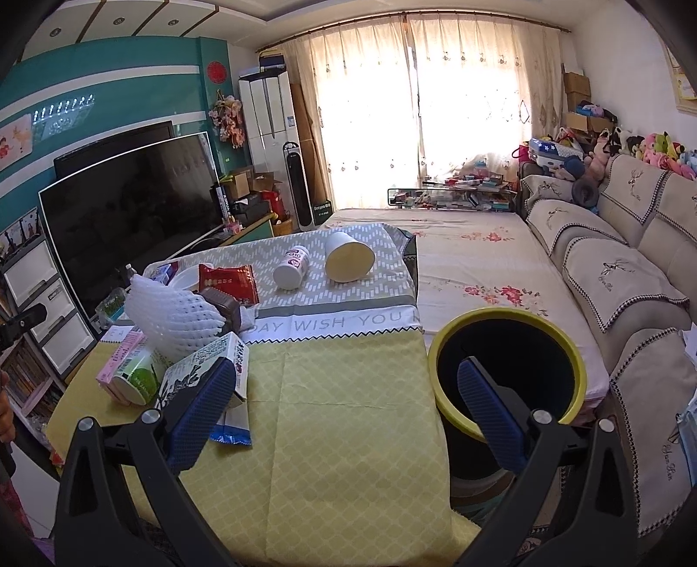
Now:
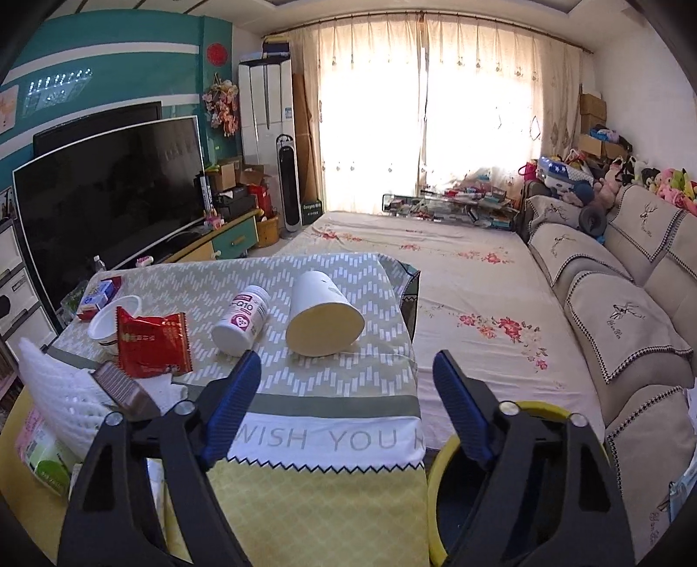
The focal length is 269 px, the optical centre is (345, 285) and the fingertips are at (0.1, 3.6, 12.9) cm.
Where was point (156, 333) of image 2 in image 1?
[233, 276]
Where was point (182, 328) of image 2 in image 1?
[250, 274]
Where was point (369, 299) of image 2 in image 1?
[377, 249]
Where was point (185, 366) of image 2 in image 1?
[254, 299]
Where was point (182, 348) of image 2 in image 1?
[252, 287]
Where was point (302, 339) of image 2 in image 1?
[336, 271]
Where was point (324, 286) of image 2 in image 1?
[347, 237]
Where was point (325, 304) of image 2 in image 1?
[349, 243]
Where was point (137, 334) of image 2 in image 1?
[218, 279]
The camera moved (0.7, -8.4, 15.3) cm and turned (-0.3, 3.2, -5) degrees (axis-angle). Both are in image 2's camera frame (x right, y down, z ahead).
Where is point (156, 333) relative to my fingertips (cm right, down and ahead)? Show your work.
In image 1: (233, 276)
Lens distortion: too large to triangulate
Estimated depth ≈ 23.5 cm
Right of the camera ≈ -20.5 cm
Down from the camera ≈ 5.1 cm
From the fingertips = (right, down, depth) - fingertips = (-20.5, 5.1, 23.5) - (0.1, 3.6, 12.9) = (-20.6, 1.5, 10.6) cm
Between the fingers? no
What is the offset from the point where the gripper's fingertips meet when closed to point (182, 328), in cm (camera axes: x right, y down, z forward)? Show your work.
In image 1: (250, 274)
Lens distortion: too large to triangulate
Estimated depth ≈ 26.2 cm
Right of the camera ≈ -18.6 cm
Down from the camera ≈ 4.9 cm
From the fingertips = (right, down, depth) - fingertips = (-18.6, 4.9, 26.2) - (0.1, 3.6, 12.9) = (-18.7, 1.3, 13.3) cm
Between the fingers? no
